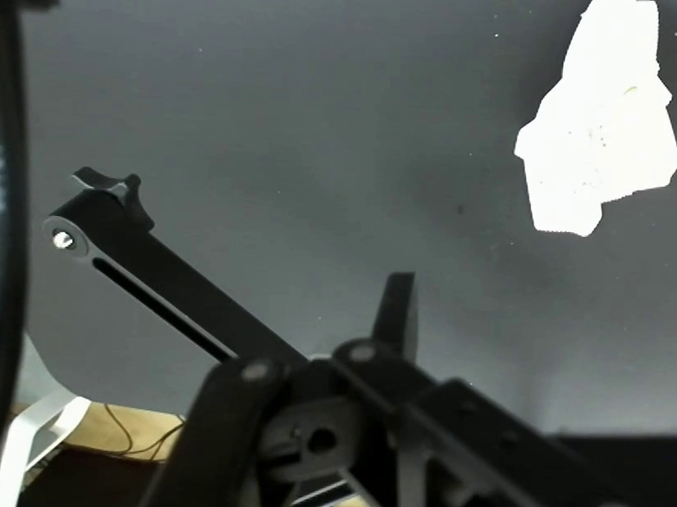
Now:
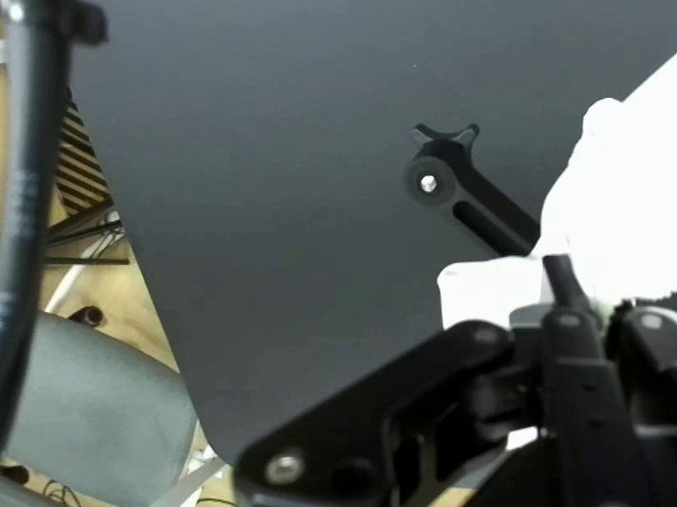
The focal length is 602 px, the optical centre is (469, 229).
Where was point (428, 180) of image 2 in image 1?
[61, 233]
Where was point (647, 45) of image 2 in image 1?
[419, 59]
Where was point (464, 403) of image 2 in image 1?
on the gripper
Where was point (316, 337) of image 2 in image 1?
hidden
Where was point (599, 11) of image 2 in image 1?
[371, 19]
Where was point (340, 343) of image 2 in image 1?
hidden
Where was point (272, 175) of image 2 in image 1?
[70, 134]
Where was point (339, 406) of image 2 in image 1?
on the gripper
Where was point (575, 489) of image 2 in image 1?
on the gripper
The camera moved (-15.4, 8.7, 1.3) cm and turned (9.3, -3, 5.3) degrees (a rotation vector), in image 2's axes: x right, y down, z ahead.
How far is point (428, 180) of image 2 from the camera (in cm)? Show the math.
Match in image 1: (61, 233)
Lens distortion: small
Corrected for the turn = (61, 233) rotated by (-9.3, 3, -5.3) degrees = (105, 366)
Disparity in x = 105 - 428 = -323 px
Pixels from centre = 105 - 469 = -364 px
Depth = (focal length * move right - pixels from centre * move ahead) / disparity = (602 * (-15.4) - (-364) * 1.3) / (-323) = (-9270.8 - (-473.2)) / (-323) = -8797.6 / (-323) = 27.2 cm
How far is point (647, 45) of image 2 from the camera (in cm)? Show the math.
Match in image 1: (419, 59)
Lens distortion: small
Corrected for the turn = (419, 59) rotated by (-9.3, 3, -5.3) degrees = (441, 165)
Disparity in x = 441 - 647 = -206 px
Pixels from centre = 441 - 469 = -28 px
Depth = (focal length * move right - pixels from centre * move ahead) / disparity = (602 * (-15.4) - (-28) * 1.3) / (-206) = (-9270.8 - (-36.4)) / (-206) = -9234.4 / (-206) = 44.8 cm
